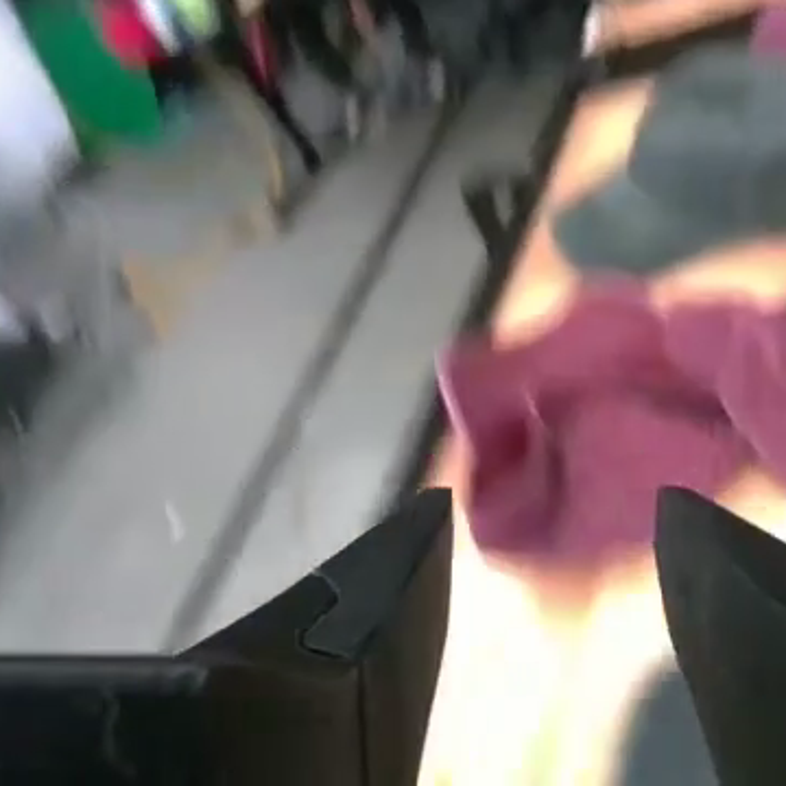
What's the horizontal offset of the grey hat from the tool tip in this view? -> 14.2 centimetres right
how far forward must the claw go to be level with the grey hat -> 41.9 centimetres
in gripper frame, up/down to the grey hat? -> 2.7 centimetres up
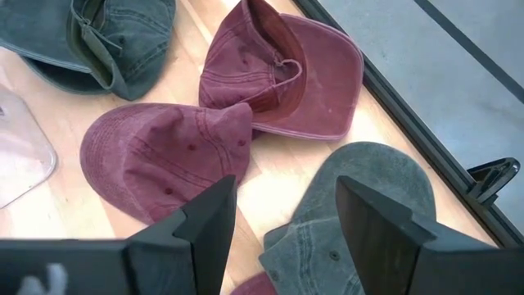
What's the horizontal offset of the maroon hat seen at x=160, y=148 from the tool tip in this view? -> 12.0 centimetres left
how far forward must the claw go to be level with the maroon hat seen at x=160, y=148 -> 17.3 centimetres
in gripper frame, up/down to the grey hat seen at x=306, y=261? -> 12.9 centimetres down
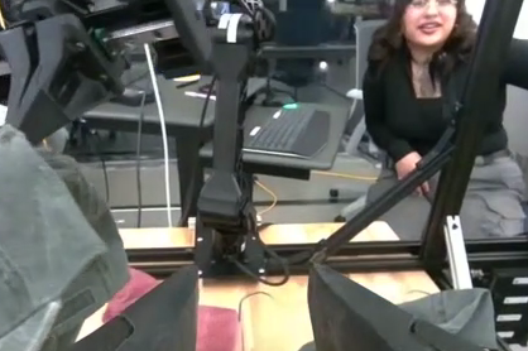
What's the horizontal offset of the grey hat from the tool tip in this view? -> 9.9 centimetres left
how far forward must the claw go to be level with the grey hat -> 8.3 centimetres
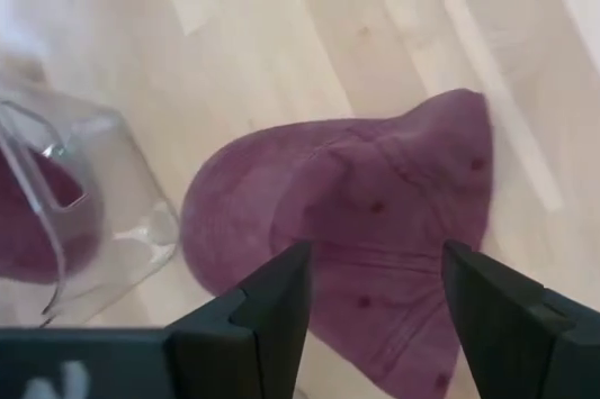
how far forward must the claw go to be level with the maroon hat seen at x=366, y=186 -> 10.2 centimetres
